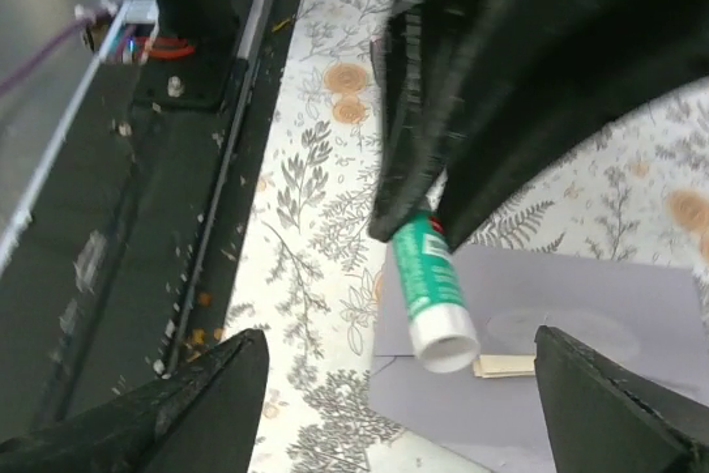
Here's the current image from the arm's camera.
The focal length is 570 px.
Question: Compared with the jaws, is the glue stick on the left or the right?
Answer: Easy: right.

Question: How far forward until the jaws are level with the glue stick (millimeters)?
Answer: Around 12 millimetres to go.

